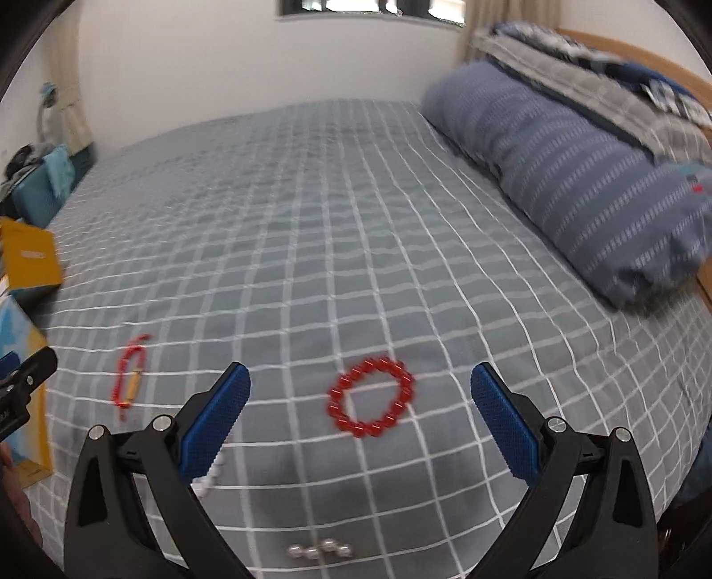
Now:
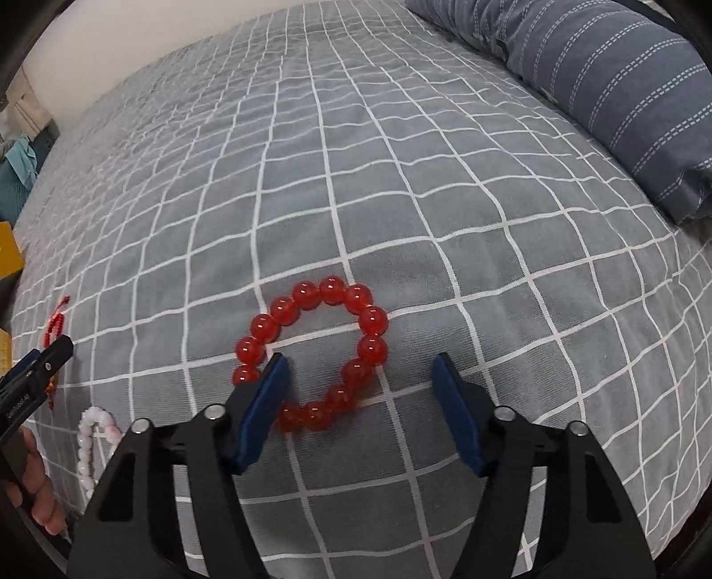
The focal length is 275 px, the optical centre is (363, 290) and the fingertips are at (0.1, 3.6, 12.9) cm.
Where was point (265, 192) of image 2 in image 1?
[335, 297]
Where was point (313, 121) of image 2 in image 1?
[359, 243]
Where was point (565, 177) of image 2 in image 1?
[525, 290]
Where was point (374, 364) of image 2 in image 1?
[406, 401]
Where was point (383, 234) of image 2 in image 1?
[411, 333]
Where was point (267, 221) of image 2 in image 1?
[340, 318]
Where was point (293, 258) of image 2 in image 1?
[360, 343]
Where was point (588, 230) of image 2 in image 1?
[534, 327]
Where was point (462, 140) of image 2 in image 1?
[459, 267]
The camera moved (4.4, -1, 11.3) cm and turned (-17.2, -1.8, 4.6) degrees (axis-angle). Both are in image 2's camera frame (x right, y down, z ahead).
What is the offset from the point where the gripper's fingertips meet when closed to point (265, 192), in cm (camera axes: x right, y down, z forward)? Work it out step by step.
Same point in image 1: (335, 297)
Lens distortion: too large to triangulate
Depth ≈ 17.2 cm
Right of the camera ≈ -6.7 cm
Down from the camera ≈ -6.7 cm
Offset = (right, down, depth) − fingertips = (-6.7, -6.7, 17.2) − (0.1, 3.6, 12.9) = (-6.8, -10.3, 4.3) cm
Would the fingertips close on that exact spot? no
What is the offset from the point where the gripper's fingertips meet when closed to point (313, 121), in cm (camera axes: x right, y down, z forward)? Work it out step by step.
Same point in image 1: (359, 243)
Lens distortion: too large to triangulate
Depth ≈ 22.0 cm
Right of the camera ≈ -4.7 cm
Down from the camera ≈ -15.8 cm
Offset = (right, down, depth) − fingertips = (-4.7, -15.8, 22.0) − (0.1, 3.6, 12.9) = (-4.8, -19.4, 9.1) cm
Would the fingertips close on that exact spot? no
